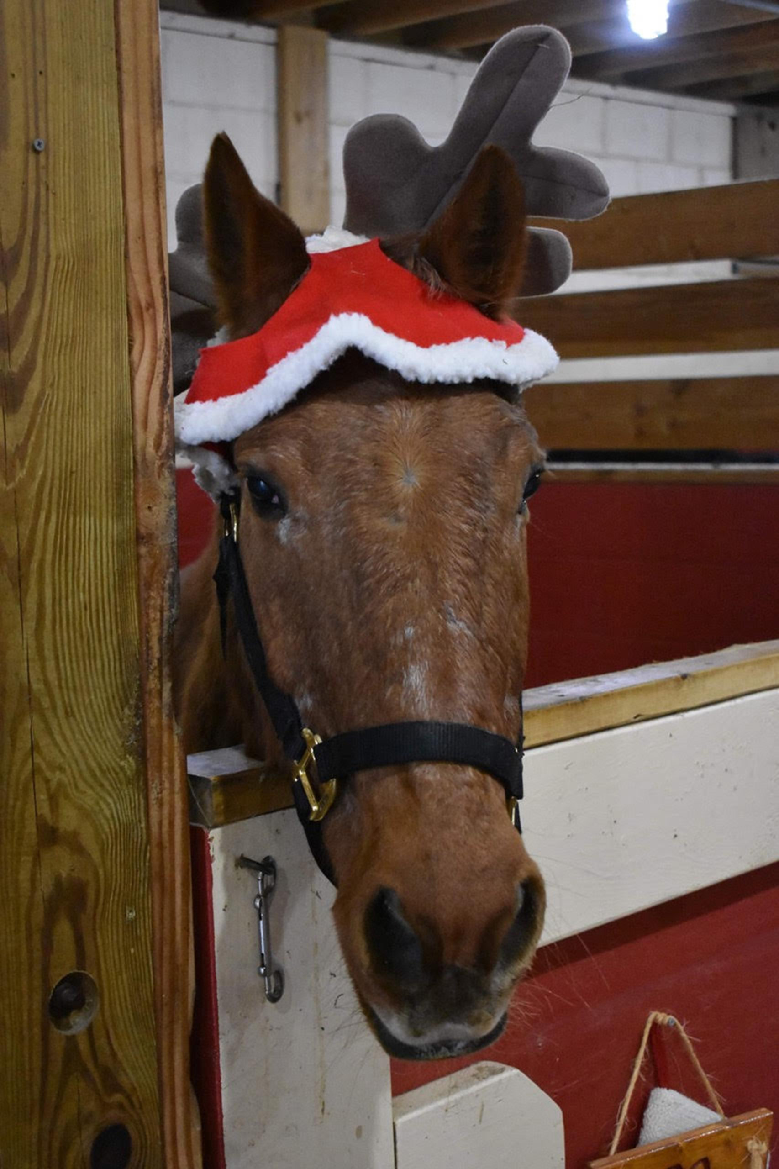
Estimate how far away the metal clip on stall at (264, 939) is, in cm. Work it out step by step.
Endpoints: (247, 856), (276, 1003)
Real size ≈ 16.8 cm
Apparent size = √((276 - 247)² + (1003 - 856)²) = 150 px
Focal length ≈ 1080 px
Depth = focal length · real size / apparent size = 1080 · 16.8 / 150 = 121.0 cm
